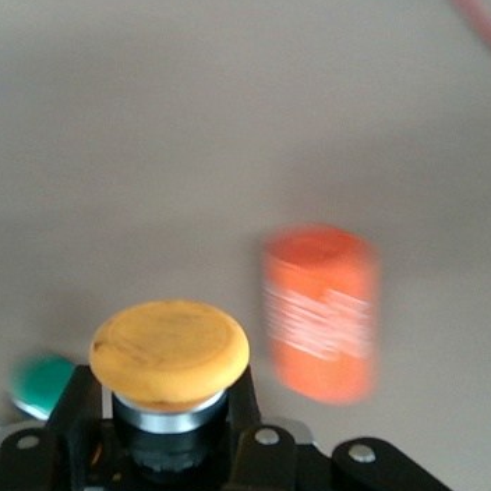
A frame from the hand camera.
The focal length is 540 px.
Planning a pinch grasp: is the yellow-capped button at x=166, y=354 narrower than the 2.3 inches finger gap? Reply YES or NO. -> YES.
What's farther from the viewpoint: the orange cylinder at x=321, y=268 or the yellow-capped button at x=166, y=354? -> orange cylinder
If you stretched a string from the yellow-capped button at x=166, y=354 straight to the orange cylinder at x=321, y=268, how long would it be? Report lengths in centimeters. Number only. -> 14.5
